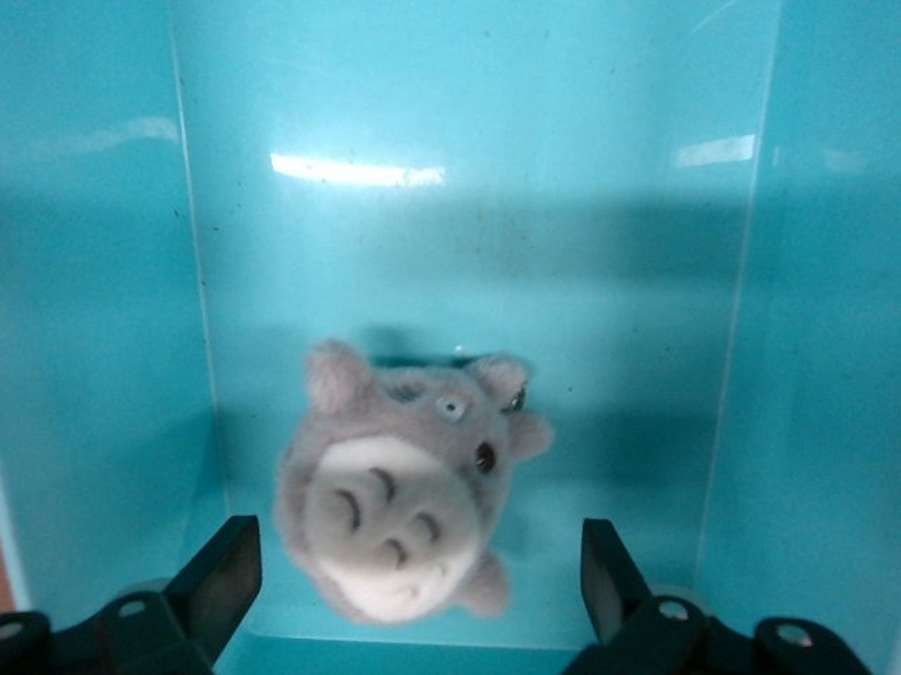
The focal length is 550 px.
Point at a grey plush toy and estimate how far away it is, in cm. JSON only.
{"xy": [401, 485], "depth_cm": 16.8}
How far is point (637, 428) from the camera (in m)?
0.234
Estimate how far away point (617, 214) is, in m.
0.211
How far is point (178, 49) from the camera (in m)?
0.201
